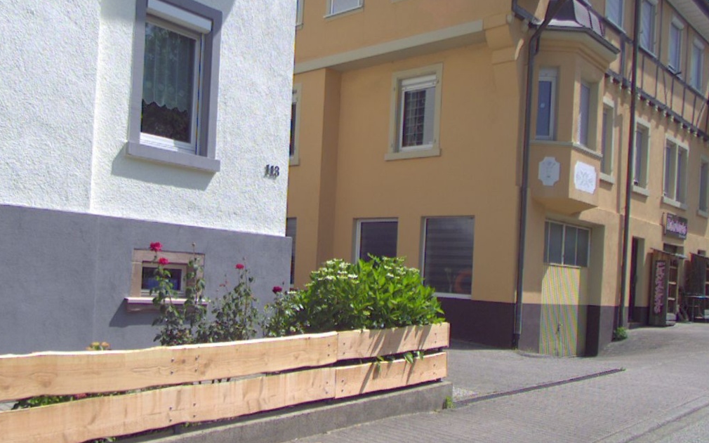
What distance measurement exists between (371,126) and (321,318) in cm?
954

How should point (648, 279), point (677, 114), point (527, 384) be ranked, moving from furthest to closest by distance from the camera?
point (677, 114)
point (648, 279)
point (527, 384)

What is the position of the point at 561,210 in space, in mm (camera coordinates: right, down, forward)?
(4101, -167, 15173)

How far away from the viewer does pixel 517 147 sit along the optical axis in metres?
13.7

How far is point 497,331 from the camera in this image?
13566 millimetres

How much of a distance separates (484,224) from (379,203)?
8.03 feet

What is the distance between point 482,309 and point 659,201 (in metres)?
8.68

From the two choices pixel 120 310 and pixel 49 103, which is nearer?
pixel 49 103

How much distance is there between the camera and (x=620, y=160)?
17.8 metres

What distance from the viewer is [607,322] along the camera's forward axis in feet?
56.2

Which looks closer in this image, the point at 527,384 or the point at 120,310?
the point at 120,310

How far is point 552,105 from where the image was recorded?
1427 cm

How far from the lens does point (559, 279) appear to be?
51.5ft

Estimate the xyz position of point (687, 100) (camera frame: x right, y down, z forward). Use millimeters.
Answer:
(9052, -3147, 21583)

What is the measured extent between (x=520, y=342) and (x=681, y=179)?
425 inches

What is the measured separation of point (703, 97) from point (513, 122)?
37.8 feet

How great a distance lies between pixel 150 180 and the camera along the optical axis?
7.23 metres

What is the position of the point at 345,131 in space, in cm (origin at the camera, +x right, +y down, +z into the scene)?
(-25, -194, 1609)

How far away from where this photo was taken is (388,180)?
602 inches

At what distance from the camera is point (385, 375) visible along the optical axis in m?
6.46

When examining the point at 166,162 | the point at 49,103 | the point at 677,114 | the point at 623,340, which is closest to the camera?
the point at 49,103

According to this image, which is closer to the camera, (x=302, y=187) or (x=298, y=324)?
(x=298, y=324)

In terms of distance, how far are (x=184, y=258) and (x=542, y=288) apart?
8851mm
